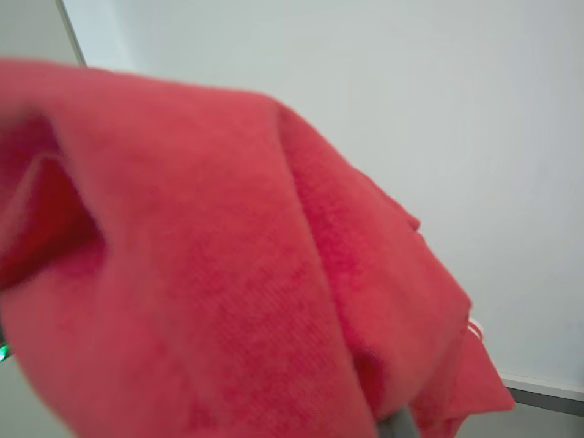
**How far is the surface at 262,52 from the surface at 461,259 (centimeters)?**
58.0

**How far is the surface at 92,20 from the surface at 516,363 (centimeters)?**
110.5

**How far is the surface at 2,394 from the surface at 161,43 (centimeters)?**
77.5

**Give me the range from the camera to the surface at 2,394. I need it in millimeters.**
556

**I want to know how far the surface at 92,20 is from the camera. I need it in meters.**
0.651

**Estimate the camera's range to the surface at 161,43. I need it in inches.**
28.0

